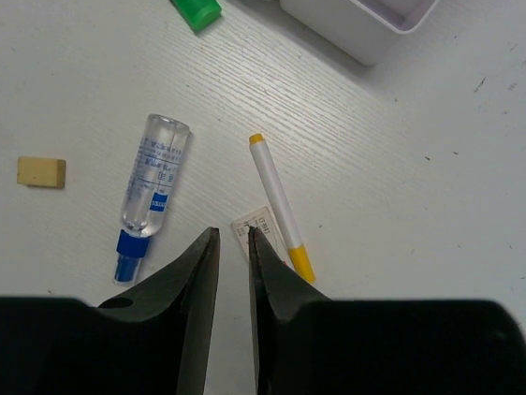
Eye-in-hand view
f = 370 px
sideways offset the box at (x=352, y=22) vs gripper
Answer in a sentence.
The lateral move that lines the hand up with the box is 7.3 cm to the right.
Could you tell me how far to the left or right the tube is from the fingers? Answer in a sentence.
I need to move sideways to line up with the tube, and the move is 6.3 cm to the left.
In this picture, how far from the camera is the box? Answer in a sentence.
From the lens, the box is about 23.8 cm away.
What is the forward (approach-axis) distance from the jaw tips to the tube? Answer in a sentence.
The forward offset of the tube from the gripper's fingertips along the gripper's axis is 9.6 cm.
